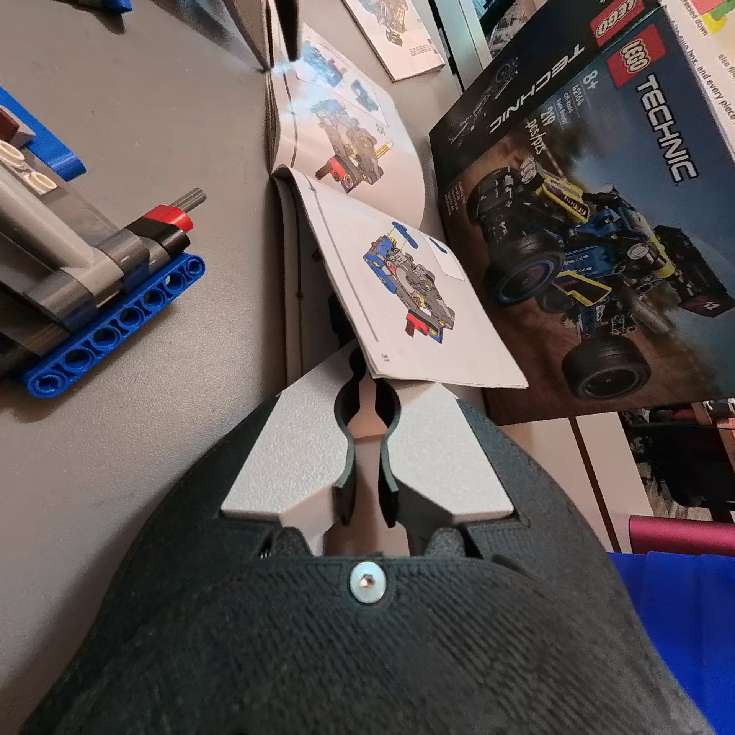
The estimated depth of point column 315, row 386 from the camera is 99 mm.
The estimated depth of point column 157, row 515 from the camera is 63 mm.
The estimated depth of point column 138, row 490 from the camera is 94 mm.
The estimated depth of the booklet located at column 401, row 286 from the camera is 133 mm.
